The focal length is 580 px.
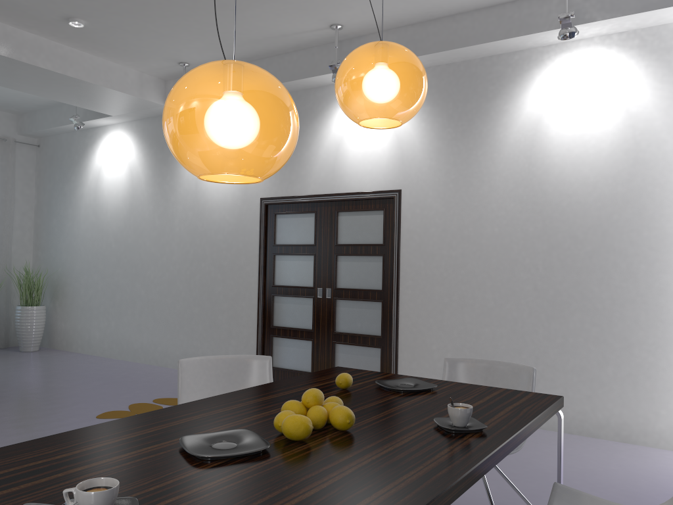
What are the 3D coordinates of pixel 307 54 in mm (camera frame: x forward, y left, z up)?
(5882, 289, 2000)

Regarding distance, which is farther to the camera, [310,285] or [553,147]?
[310,285]

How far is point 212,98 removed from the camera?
138cm

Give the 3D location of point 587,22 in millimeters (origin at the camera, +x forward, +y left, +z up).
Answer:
(4445, -1912, 1757)

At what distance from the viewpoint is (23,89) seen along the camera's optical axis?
255 inches

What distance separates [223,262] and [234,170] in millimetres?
5487

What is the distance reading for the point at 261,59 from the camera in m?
6.22

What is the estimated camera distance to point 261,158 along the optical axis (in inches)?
57.3

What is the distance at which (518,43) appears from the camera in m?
4.87

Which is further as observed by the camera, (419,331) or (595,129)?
(419,331)

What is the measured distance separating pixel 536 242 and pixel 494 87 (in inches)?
56.1

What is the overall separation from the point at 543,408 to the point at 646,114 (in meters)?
3.22

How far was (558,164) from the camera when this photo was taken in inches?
189

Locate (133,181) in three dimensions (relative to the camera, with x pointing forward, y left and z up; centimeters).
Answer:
(778, 271, 94)

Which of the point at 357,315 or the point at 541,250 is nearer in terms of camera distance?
the point at 541,250

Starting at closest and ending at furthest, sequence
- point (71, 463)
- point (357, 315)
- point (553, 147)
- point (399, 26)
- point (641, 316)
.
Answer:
1. point (71, 463)
2. point (641, 316)
3. point (553, 147)
4. point (399, 26)
5. point (357, 315)

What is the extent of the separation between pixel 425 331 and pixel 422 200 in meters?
1.22

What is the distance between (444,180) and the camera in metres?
5.35

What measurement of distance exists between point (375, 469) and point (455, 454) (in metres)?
0.27

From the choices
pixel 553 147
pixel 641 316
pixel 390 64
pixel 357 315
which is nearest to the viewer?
pixel 390 64

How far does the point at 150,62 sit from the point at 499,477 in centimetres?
538

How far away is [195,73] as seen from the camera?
1.43 metres

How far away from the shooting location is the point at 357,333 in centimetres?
585
